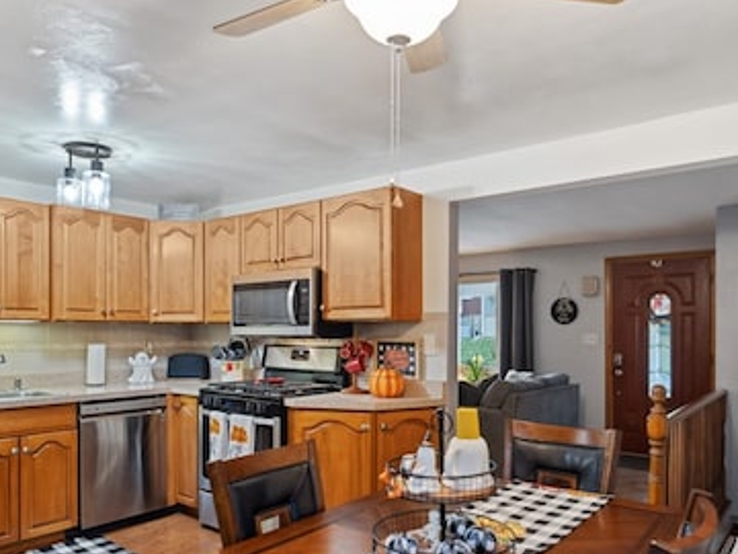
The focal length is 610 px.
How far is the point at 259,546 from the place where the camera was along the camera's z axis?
1423 mm

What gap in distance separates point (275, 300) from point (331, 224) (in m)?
0.61

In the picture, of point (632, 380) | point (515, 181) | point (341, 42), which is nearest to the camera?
point (341, 42)

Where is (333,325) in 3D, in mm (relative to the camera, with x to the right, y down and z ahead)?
(-240, 324, 3920)

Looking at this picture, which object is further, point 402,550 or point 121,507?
point 121,507

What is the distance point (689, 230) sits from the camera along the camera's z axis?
6.06 m

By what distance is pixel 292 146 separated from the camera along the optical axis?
3375 millimetres

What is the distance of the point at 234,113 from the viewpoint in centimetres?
285

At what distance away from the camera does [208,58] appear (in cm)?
228

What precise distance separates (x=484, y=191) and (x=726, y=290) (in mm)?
2620

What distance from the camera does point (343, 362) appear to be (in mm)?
3957

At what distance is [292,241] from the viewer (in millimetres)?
3965

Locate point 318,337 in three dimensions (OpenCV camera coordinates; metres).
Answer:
(-0.33, 0.40, 3.91)

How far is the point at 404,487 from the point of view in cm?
137

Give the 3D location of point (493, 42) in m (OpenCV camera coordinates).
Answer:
(0.42, -0.80, 2.21)

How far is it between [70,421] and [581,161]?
126 inches

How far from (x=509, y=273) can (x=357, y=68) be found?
5447 millimetres

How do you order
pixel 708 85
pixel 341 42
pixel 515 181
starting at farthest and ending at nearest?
pixel 515 181, pixel 708 85, pixel 341 42

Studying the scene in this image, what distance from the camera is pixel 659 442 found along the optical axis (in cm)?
320

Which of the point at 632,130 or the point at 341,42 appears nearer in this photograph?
the point at 341,42

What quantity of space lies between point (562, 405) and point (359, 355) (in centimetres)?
330

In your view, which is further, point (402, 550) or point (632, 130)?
point (632, 130)

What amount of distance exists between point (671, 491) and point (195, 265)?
3395 millimetres
